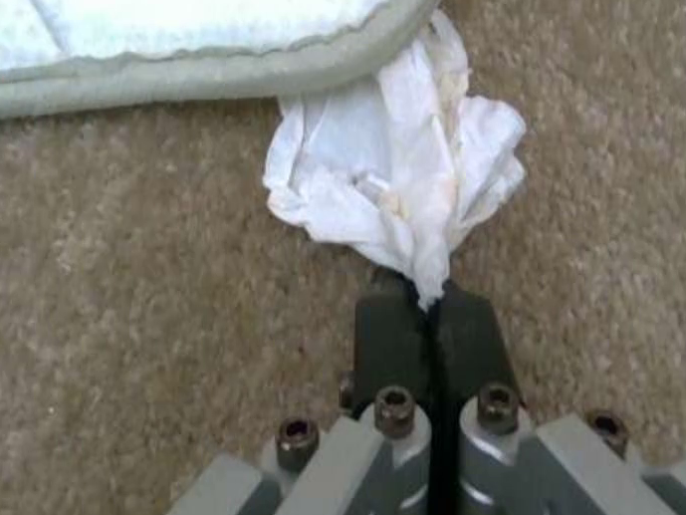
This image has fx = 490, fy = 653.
Operator: Is the crumpled white tissue near (x=400, y=177) more distant from the camera than 10 cm? (Y/N)
Robot: Y
Operator: What's the depth of the spot at pixel (x=246, y=432) in this frame?
Robot: 11.6 cm
Operator: Find the difference in distance from the camera, the spot at pixel (x=612, y=62) versus the spot at pixel (x=32, y=297).
Robot: 2.1 cm
Operator: Is the spot at pixel (x=353, y=311) nearer than 5 cm to the camera or not? (Y/N)
Robot: N
